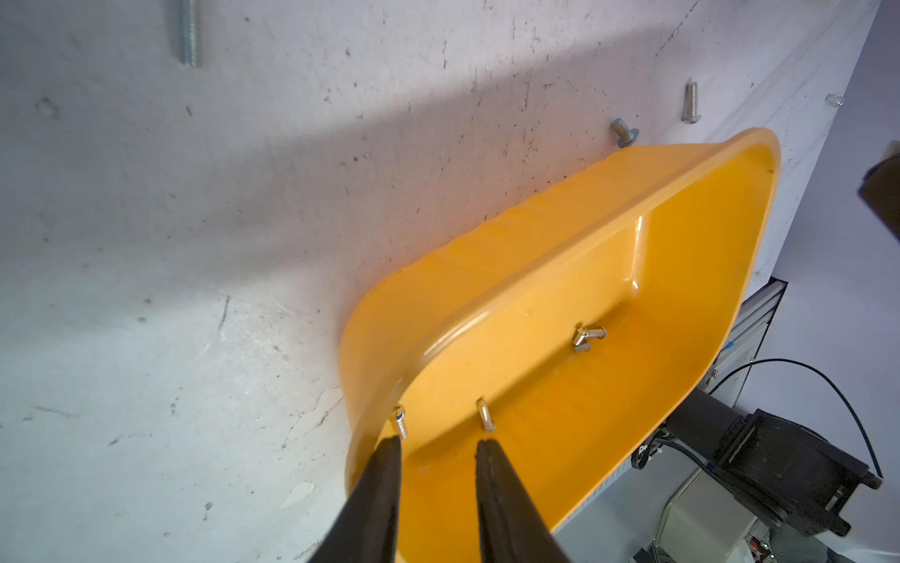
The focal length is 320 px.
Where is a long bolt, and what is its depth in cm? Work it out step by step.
Pixel: (489, 425)
Edge pixels: (478, 399), (491, 431)
Span in the image = √((491 − 478)² + (431 − 399)²) = 35 px
Real span ≈ 2.3 cm
Depth = focal length × real span / span in the image = 320 × 2.3 / 35 = 21.0 cm
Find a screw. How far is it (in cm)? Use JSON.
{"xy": [692, 118], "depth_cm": 21.4}
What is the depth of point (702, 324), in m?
0.225
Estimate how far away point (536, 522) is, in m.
0.063
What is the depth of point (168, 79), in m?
0.088
